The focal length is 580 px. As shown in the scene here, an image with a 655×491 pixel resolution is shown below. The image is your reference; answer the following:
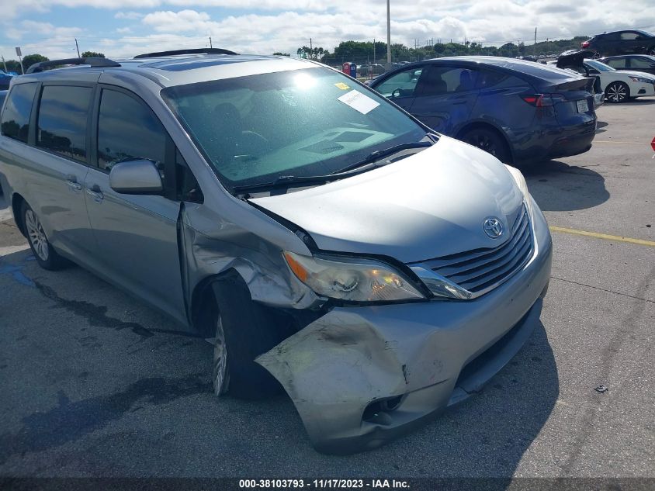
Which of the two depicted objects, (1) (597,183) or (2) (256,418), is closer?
(2) (256,418)

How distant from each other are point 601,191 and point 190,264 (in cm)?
553

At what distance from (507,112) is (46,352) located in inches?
228

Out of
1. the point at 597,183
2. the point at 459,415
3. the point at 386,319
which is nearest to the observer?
the point at 386,319

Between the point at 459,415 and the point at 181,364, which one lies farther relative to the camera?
the point at 181,364

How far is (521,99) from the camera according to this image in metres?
7.18

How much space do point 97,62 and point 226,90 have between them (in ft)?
4.92

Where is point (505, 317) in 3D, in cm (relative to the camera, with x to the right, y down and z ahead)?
(83, 34, 271)

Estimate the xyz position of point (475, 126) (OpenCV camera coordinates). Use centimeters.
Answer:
(191, -155, 756)

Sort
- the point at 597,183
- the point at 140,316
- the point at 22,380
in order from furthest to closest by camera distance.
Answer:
the point at 597,183, the point at 140,316, the point at 22,380

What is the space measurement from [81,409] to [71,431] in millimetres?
199

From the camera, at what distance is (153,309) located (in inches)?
150

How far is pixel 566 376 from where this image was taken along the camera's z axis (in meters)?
3.16

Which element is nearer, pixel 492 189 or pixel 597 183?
pixel 492 189

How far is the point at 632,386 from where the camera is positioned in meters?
3.03

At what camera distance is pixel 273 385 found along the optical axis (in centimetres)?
295

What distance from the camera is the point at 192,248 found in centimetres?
315

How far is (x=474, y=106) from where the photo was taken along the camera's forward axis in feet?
24.4

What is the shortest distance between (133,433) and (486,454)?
1.76 m

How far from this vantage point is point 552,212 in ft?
20.4

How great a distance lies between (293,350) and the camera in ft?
8.36

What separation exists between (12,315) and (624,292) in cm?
467

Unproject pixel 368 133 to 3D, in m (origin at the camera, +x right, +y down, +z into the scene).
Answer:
(0.26, -0.72, 3.76)
